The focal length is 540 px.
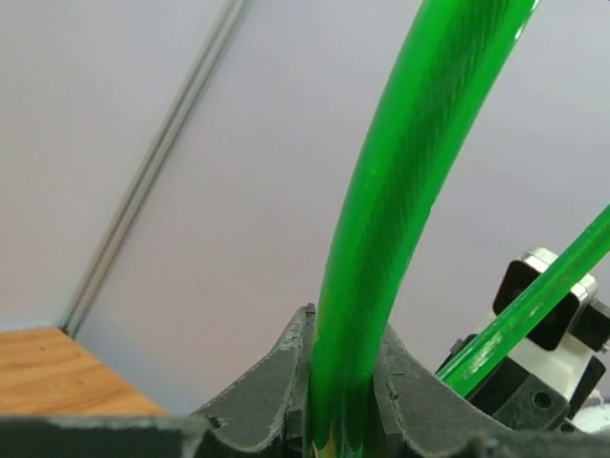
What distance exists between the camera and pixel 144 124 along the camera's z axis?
3.205ft

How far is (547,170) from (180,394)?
72.8 centimetres

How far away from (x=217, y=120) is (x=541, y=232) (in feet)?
1.942

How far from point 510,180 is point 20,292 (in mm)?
815

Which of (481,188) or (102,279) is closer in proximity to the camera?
(481,188)

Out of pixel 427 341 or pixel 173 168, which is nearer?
pixel 427 341

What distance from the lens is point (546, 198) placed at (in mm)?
781

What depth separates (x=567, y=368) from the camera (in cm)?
26.1

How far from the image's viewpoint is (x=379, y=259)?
0.091 m

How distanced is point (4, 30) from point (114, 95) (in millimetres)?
204

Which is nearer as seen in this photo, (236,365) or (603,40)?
(603,40)

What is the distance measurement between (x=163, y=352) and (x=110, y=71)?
0.486 metres

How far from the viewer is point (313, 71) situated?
94.2cm

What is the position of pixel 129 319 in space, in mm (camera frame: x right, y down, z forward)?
(-326, 172, 1021)

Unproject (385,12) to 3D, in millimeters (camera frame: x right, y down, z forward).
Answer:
(137, -361, 907)

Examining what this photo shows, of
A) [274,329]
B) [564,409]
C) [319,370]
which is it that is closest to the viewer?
[319,370]

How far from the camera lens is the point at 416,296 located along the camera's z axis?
32.93 inches

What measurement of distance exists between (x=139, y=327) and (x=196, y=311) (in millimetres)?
123

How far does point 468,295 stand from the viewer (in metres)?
0.808

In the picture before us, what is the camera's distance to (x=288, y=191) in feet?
3.071

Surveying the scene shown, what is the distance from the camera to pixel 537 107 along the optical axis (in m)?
0.799

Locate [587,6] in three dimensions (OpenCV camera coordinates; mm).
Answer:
(426, -335, 788)

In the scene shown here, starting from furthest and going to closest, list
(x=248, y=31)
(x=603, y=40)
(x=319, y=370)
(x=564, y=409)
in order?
(x=248, y=31), (x=603, y=40), (x=564, y=409), (x=319, y=370)
